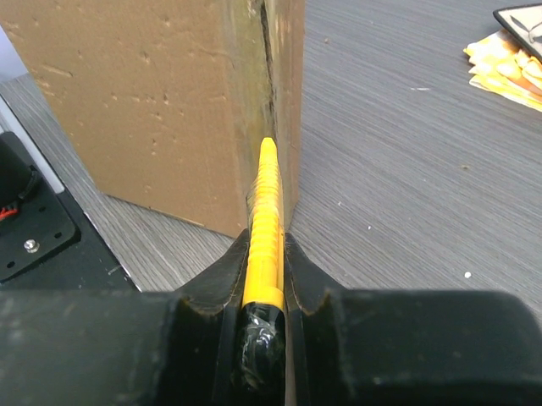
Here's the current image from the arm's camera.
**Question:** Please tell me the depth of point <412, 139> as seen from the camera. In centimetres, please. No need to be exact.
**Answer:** Roughly 34 cm from the viewpoint.

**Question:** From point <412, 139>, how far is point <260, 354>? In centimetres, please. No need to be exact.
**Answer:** Around 32 cm.

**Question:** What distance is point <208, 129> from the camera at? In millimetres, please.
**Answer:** That's 198 mm.

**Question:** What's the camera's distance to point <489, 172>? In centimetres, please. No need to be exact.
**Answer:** Approximately 31 cm.

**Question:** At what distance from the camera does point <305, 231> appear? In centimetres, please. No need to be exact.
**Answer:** I'd estimate 28 cm.

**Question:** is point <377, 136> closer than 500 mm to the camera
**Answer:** yes

